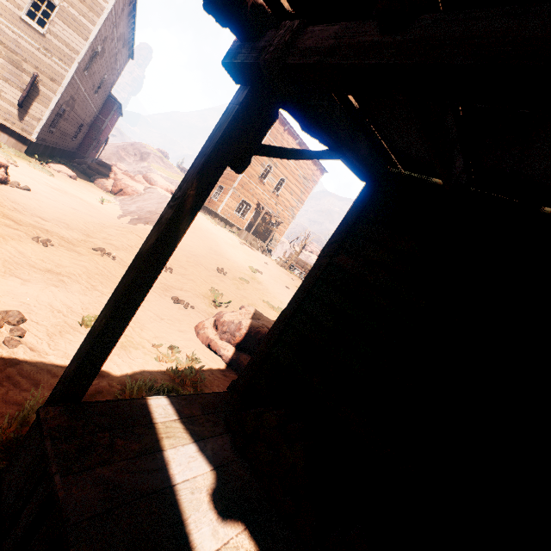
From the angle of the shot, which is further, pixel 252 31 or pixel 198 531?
pixel 198 531

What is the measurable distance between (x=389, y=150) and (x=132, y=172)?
5779cm

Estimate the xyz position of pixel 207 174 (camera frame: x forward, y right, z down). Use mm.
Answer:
(1855, -461, -681)

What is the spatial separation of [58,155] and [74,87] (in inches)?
318

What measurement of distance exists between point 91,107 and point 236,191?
1314 cm

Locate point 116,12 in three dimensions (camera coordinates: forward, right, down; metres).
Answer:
(15.37, -8.86, -14.67)

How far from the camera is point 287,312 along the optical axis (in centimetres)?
326

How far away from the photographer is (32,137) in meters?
14.5

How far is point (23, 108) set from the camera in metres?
14.0

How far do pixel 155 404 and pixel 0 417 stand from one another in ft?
4.81

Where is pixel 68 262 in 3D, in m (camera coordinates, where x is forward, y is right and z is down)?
(6.28, -4.72, -0.30)

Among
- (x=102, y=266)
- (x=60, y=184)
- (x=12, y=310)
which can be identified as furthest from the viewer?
(x=60, y=184)

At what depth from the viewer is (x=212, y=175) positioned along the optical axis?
6.18 ft

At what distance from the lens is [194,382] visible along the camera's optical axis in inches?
184

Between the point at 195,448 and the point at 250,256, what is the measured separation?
17373 mm

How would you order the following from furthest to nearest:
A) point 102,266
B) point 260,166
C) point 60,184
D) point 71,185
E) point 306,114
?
point 260,166 → point 71,185 → point 60,184 → point 102,266 → point 306,114

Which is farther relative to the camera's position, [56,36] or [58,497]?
[56,36]

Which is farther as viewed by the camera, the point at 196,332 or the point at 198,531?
the point at 196,332

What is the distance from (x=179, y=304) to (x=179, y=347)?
2.44 m

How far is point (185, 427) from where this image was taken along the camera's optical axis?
2.33m

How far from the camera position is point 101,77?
19.9 m

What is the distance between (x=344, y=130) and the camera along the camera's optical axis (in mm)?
2299

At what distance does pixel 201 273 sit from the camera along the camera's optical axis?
11.3 meters
